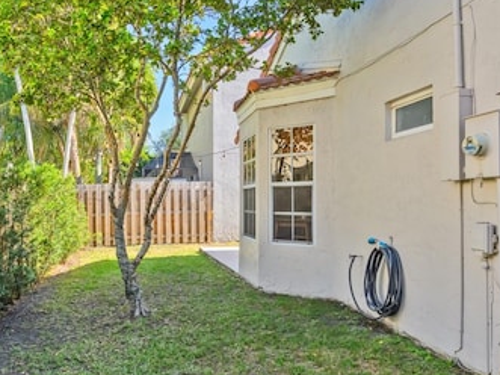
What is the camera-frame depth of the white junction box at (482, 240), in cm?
391.2
